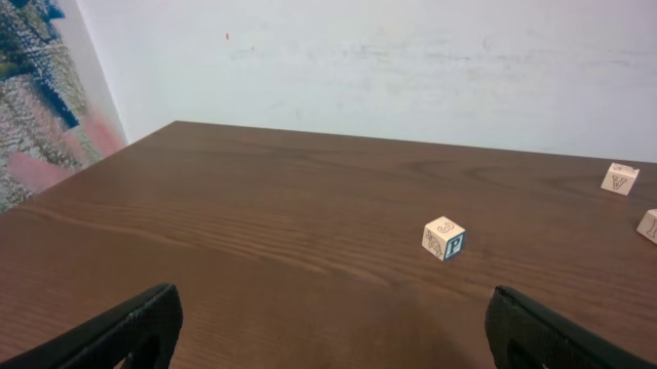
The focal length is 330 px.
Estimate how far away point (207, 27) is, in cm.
65.6
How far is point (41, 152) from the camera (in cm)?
68.8
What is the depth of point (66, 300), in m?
0.318
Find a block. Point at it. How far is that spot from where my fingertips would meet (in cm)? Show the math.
Where the fingertips would meet: at (327, 303), depth ≈ 9.5 cm
Block: at (443, 237), depth ≈ 33.9 cm
Forward = object depth - fingertip depth = 33.9 - 9.5 = 24.4 cm
Right of the fingertips ≈ 11.6 cm
Down from the fingertips ≈ 1.9 cm
Total distance = √(forward² + right² + down²) = √(24.4² + 11.6² + 1.9²) = 27.1 cm
